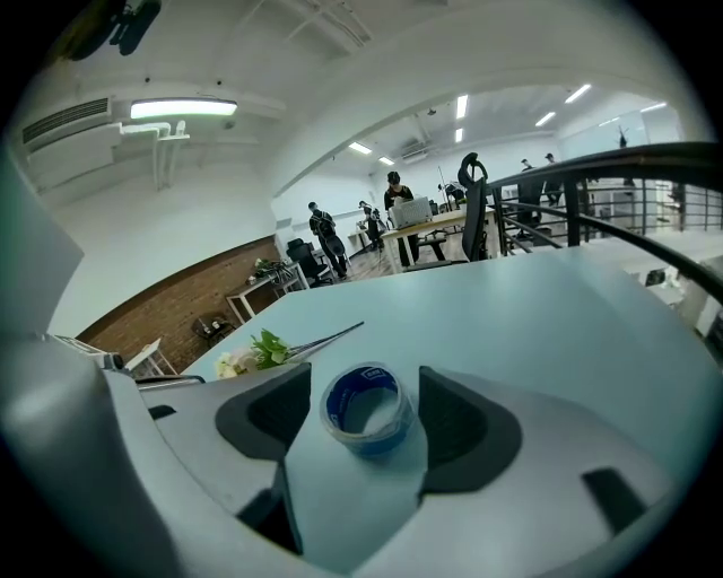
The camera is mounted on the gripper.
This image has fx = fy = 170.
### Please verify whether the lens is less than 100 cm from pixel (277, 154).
no

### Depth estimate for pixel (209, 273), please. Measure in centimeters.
I'd say 218.9 cm.

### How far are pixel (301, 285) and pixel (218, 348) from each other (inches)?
~110.6 in

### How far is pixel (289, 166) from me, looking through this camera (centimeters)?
Its depth is about 243.6 cm.

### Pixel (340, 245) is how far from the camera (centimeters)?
338.2 cm from the camera.

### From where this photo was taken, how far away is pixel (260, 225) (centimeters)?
Roughly 285.7 cm from the viewpoint.

